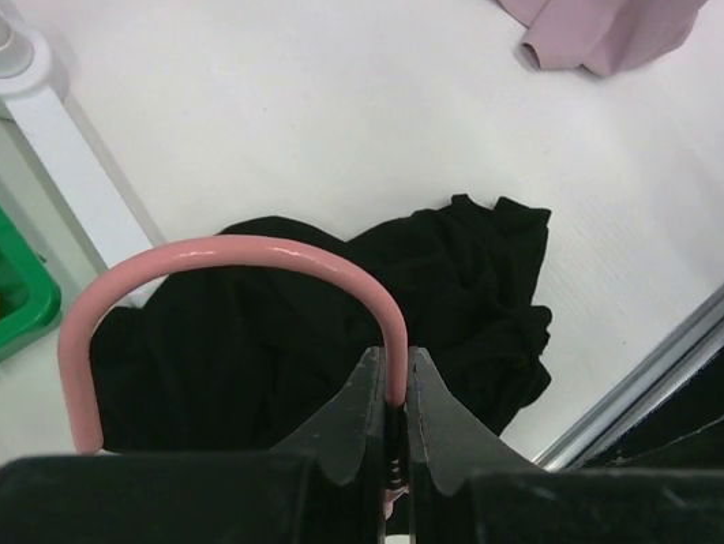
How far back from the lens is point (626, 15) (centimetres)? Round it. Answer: 43 cm
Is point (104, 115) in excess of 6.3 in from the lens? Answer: yes
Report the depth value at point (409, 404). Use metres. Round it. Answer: 0.10 m
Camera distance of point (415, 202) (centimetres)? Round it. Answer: 39 cm
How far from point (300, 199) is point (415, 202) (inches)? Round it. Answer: 3 in
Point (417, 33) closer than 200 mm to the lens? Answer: no
